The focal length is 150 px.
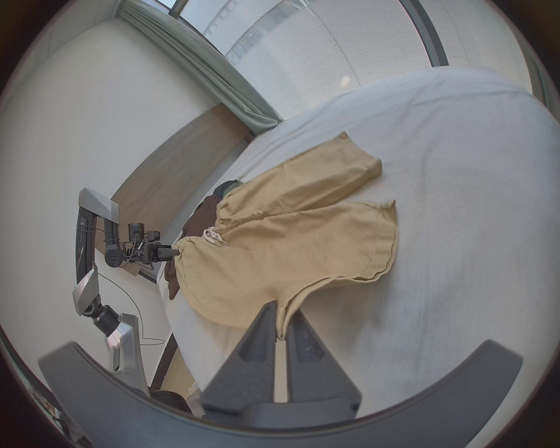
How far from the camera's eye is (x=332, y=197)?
9.65 inches

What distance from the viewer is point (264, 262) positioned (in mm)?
250

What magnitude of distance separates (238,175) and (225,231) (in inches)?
18.21

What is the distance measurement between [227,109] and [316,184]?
141.5 centimetres

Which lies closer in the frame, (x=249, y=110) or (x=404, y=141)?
(x=404, y=141)

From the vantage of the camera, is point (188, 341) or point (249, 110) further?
point (249, 110)

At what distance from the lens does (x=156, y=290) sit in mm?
769

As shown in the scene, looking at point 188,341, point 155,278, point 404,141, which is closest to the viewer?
point 404,141

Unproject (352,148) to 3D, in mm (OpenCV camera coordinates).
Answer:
(168, -173, 303)

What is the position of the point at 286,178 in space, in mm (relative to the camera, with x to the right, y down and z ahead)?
(21, -124, 395)

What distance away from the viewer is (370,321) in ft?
0.40

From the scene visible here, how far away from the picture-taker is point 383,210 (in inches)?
6.98

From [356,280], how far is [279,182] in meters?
0.33

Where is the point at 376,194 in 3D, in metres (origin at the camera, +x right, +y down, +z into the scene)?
(0.149, -0.046, 0.203)

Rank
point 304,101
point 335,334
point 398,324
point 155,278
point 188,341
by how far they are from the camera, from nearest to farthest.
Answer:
1. point 398,324
2. point 335,334
3. point 188,341
4. point 155,278
5. point 304,101

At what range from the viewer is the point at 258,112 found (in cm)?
108.2

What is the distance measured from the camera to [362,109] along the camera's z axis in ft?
1.37

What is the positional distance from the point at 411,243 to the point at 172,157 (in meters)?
1.23

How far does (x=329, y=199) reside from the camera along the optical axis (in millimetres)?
248

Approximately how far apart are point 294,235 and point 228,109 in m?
1.47

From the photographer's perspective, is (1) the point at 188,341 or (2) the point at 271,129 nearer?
(1) the point at 188,341

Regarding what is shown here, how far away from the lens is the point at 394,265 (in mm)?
137

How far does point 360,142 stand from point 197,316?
55.8 centimetres
